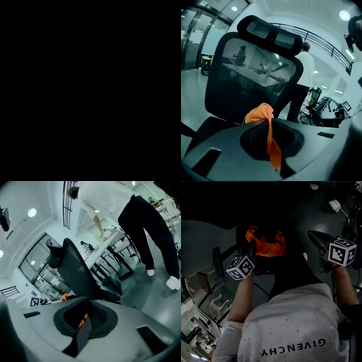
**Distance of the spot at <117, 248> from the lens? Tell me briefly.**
Approximately 103.9 centimetres.

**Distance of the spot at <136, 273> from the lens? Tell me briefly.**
Approximately 81.0 centimetres.

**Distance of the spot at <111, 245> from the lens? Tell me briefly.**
Approximately 122.6 centimetres.

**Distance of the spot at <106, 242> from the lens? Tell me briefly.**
Approximately 65.4 centimetres.

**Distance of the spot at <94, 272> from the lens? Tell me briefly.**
Approximately 103.2 centimetres.

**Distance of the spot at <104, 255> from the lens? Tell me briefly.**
Approximately 155.3 centimetres.

